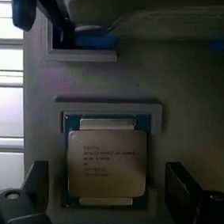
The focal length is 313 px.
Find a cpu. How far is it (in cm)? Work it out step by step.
Location: (108, 161)
Edge pixels: (110, 206), (111, 103)
Size in the image = √((111 − 110)² + (206 − 103)²) = 103 px
Real size ≈ 5.6 cm
Depth = focal length × real size / size in the image = 313 × 5.6 / 103 = 17.0 cm
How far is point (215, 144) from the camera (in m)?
0.176
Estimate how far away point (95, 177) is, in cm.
16.4
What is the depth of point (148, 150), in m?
0.177
